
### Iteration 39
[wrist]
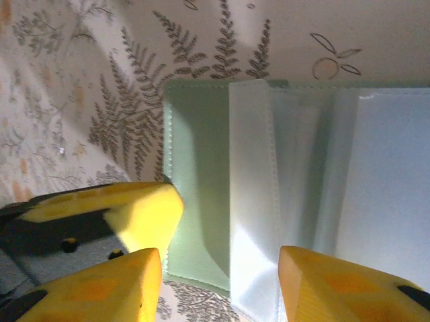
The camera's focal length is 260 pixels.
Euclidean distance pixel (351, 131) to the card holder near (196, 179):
7 cm
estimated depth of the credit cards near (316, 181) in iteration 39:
10 cm
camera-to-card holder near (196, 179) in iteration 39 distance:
13 cm

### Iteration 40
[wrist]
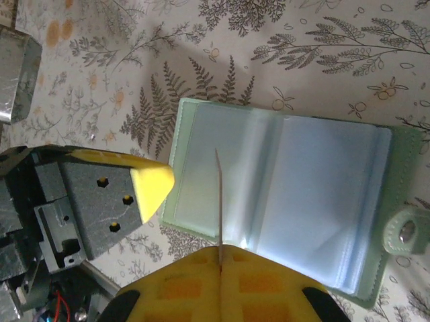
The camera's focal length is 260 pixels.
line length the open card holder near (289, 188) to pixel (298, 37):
10 cm

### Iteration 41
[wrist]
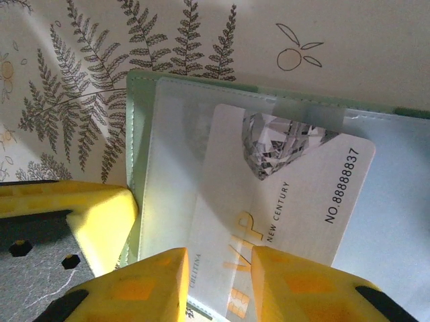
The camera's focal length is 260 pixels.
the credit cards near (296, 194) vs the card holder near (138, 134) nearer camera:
the credit cards
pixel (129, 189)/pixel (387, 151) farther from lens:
pixel (129, 189)
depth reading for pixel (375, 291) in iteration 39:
6 cm
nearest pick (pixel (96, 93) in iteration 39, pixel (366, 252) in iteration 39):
pixel (366, 252) in iteration 39
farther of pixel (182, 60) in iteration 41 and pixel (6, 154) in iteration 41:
pixel (6, 154) in iteration 41
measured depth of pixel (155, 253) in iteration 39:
9 cm
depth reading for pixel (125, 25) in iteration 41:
12 cm
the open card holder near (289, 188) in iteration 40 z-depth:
17 cm
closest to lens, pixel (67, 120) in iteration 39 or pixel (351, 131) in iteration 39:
pixel (351, 131) in iteration 39
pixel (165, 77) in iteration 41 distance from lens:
11 cm
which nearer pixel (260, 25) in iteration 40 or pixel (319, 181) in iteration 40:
pixel (319, 181) in iteration 40
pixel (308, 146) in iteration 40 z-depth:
16 cm
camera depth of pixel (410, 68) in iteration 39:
8 cm
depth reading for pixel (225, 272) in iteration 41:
11 cm
